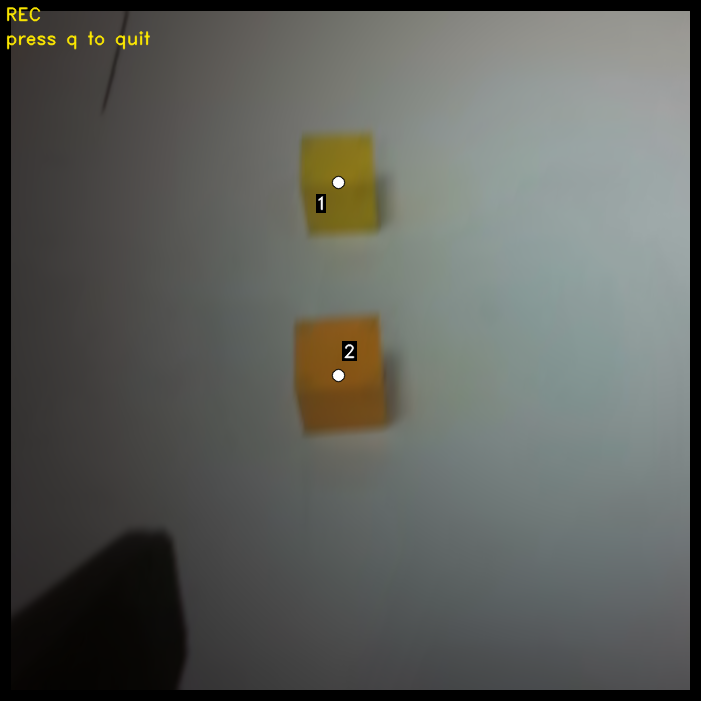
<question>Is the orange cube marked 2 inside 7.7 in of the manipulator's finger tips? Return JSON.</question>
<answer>{"result": false}</answer>
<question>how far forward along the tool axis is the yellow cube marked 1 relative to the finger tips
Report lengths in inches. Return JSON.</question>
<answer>{"result_in": 14}</answer>
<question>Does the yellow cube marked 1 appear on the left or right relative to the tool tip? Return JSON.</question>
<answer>{"result": "left"}</answer>
